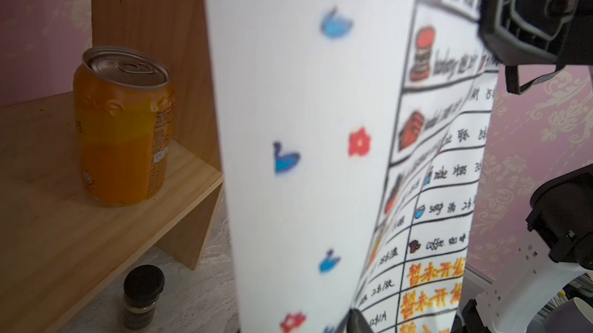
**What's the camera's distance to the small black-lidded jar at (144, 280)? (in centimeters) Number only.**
30.9

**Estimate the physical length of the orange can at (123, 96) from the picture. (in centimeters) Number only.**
12.1

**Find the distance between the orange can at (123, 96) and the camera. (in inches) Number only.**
7.0

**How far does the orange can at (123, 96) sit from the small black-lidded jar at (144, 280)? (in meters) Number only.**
0.222

